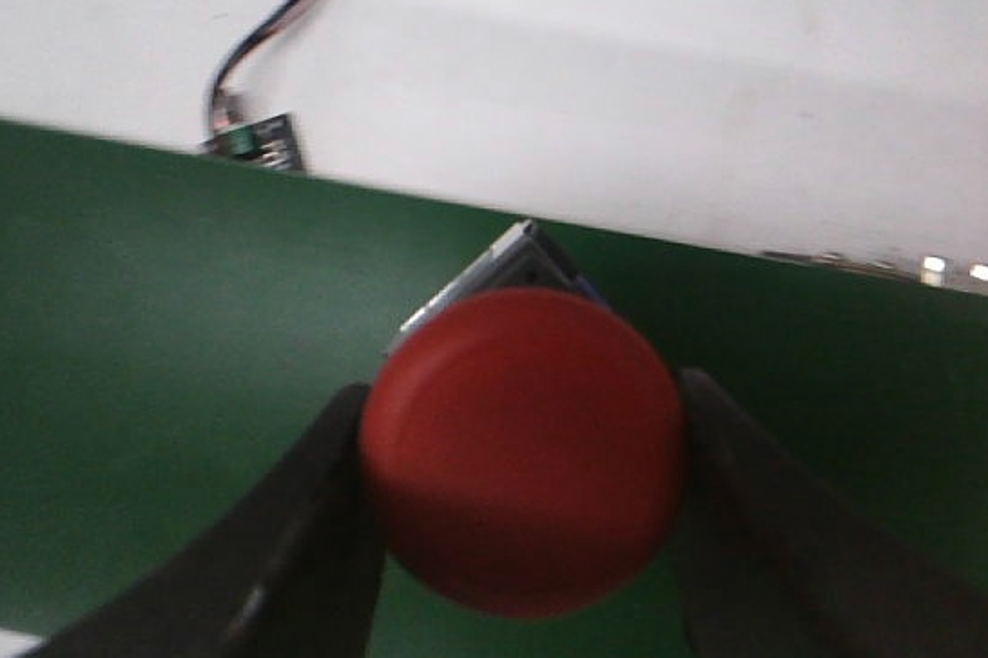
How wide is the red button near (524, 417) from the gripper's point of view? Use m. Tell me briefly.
The breadth of the red button near (524, 417) is about 0.034 metres.
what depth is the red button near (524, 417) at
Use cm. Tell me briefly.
From the viewpoint of this photo, the red button near (524, 417) is 9.5 centimetres away.
